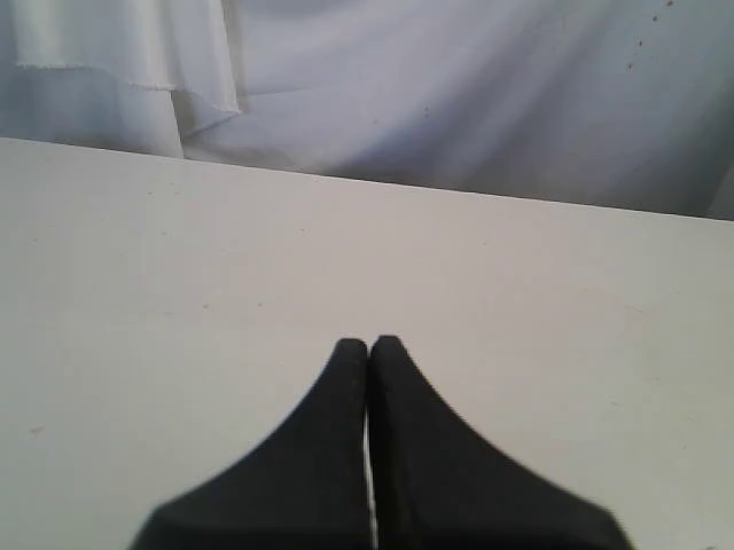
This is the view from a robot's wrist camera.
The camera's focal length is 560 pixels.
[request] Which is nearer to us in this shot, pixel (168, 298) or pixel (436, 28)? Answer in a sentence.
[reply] Pixel (168, 298) is the nearer one.
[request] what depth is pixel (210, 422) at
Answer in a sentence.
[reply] It's about 35.7 centimetres away.
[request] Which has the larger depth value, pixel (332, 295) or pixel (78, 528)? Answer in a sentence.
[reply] Pixel (332, 295), it's more distant.
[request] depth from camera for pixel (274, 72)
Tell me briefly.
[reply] Roughly 83.3 centimetres.
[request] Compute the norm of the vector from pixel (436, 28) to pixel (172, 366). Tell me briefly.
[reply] About 59.7 centimetres, straight-line.
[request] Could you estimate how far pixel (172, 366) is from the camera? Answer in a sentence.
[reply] It's roughly 39.7 centimetres from the lens.
